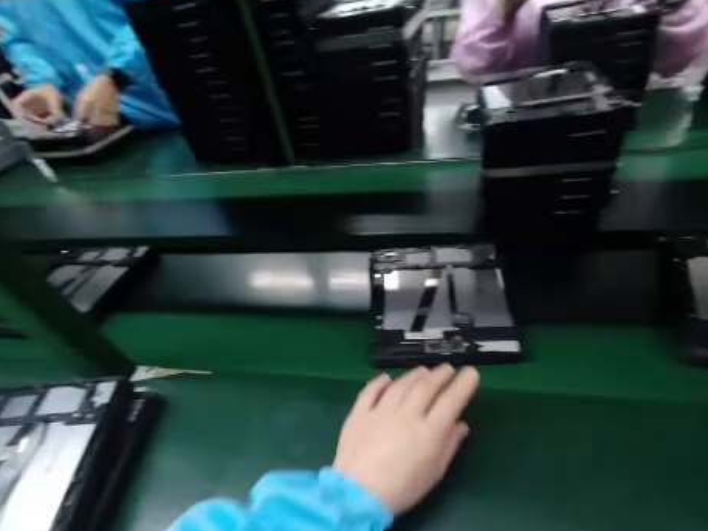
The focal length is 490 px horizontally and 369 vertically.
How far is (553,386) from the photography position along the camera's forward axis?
1.431 feet

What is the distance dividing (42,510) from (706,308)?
648 mm

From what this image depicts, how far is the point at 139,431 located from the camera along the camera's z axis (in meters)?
0.439

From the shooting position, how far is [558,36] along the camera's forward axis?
942 mm

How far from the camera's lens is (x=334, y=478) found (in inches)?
11.86

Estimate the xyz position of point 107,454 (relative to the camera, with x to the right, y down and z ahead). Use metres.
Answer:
(-0.220, 0.220, 0.394)

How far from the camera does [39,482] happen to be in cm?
35.4

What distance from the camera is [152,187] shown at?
1.331 m

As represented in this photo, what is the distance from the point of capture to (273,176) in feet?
3.667

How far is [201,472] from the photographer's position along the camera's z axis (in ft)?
1.349

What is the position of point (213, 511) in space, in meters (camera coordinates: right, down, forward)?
(-0.091, 0.208, 0.279)

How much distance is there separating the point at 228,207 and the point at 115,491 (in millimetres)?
1093

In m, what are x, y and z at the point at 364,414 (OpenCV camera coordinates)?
(0.008, 0.146, 0.347)

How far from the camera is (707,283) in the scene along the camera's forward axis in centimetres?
54.2

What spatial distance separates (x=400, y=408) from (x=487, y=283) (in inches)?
11.57
